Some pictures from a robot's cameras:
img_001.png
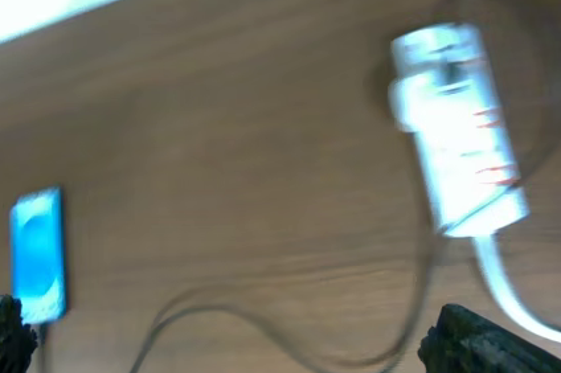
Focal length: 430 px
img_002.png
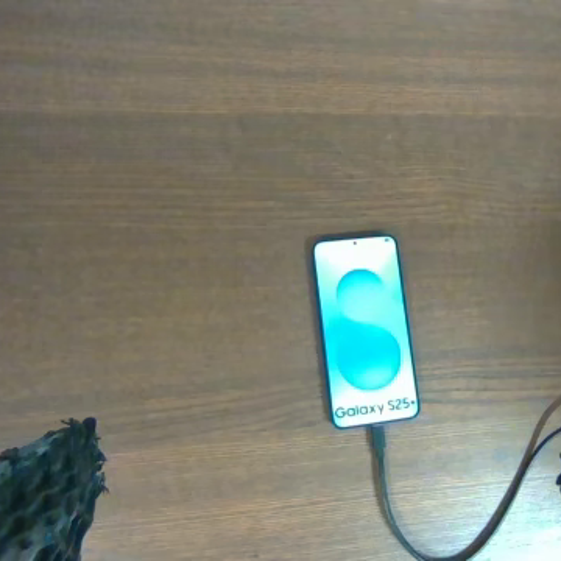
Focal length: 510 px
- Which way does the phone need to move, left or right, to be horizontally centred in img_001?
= right
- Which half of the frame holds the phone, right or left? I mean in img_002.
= right
